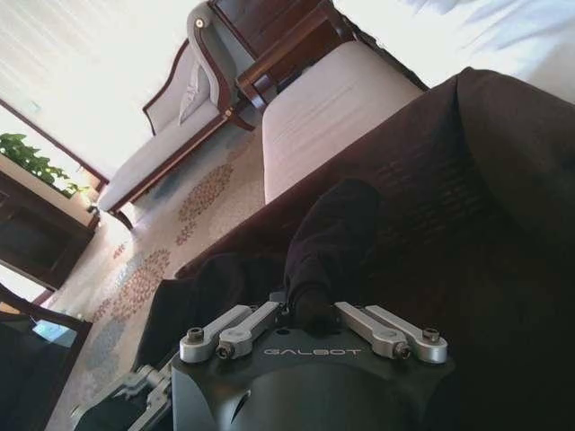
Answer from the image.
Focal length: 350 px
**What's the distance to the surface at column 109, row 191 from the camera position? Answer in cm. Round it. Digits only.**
298

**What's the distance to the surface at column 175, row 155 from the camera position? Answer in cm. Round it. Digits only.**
284

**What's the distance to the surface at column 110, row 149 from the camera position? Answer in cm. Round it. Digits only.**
346

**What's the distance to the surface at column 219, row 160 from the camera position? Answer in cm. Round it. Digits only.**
285

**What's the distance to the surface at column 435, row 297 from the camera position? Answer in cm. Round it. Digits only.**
43

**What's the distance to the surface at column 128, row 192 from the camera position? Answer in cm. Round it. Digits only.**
295

